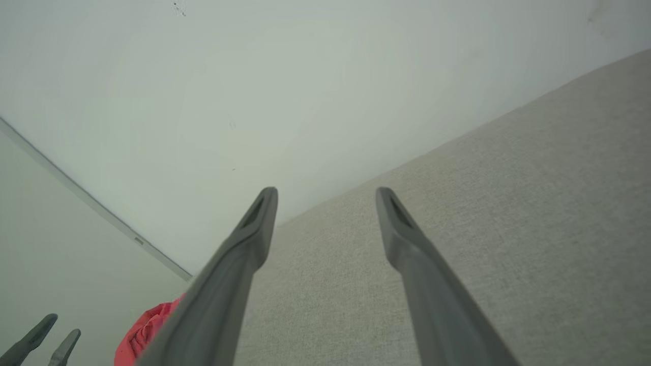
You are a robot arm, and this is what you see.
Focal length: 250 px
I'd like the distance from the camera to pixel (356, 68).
53.0 centimetres

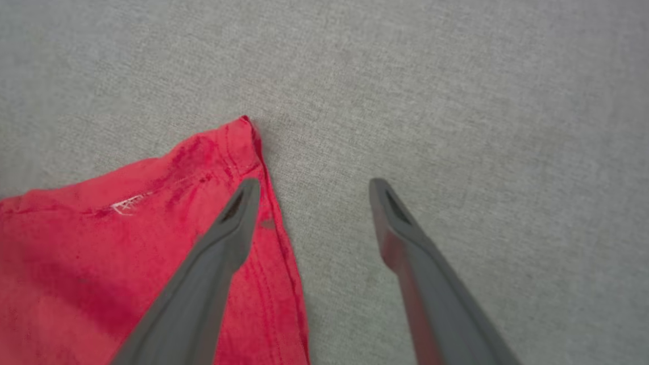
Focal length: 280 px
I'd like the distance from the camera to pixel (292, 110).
15.4 centimetres

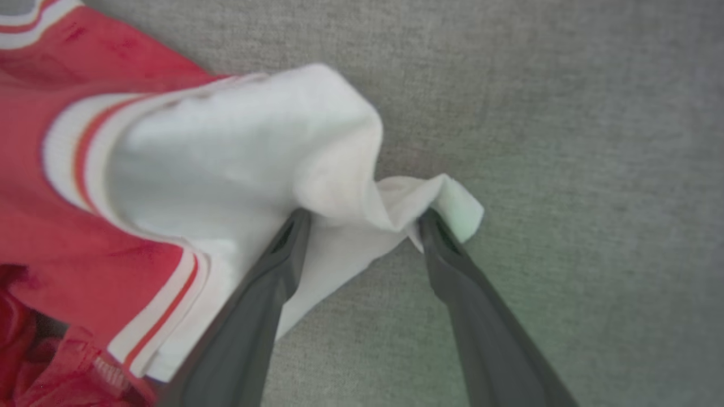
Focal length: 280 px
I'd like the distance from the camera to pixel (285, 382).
12.9 centimetres

